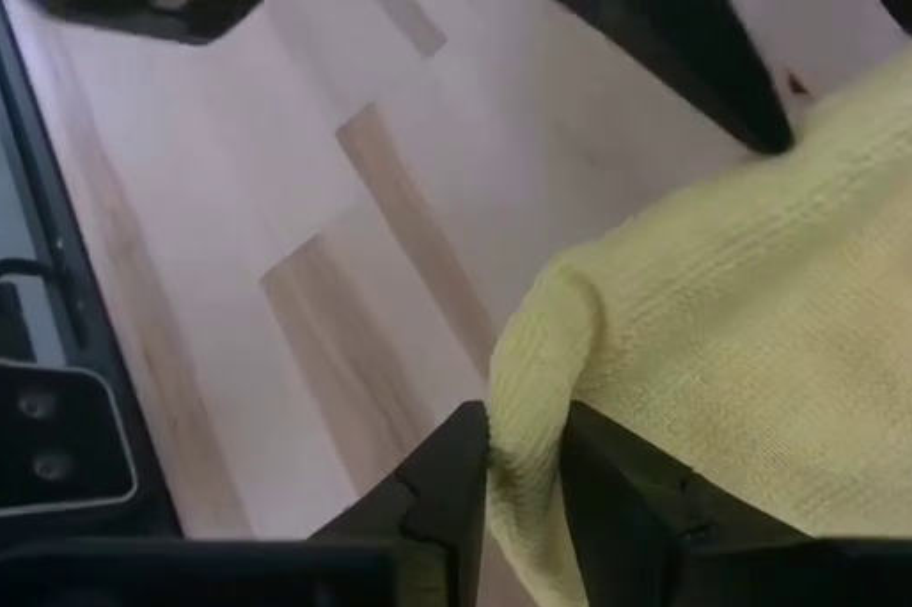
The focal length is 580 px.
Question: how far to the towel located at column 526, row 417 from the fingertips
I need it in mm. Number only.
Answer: 13

